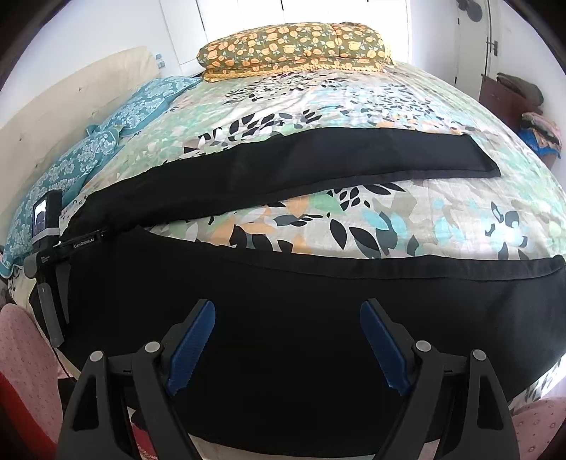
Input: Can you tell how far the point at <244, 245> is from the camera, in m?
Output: 0.224 metres.
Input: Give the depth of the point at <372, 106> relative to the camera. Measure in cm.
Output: 41.6 centimetres.
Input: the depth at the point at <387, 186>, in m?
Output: 0.249 metres.
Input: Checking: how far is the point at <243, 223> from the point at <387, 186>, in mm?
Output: 183 millimetres.
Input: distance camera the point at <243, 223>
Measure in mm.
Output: 245 millimetres.
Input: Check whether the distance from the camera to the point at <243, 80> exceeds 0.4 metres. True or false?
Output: True.
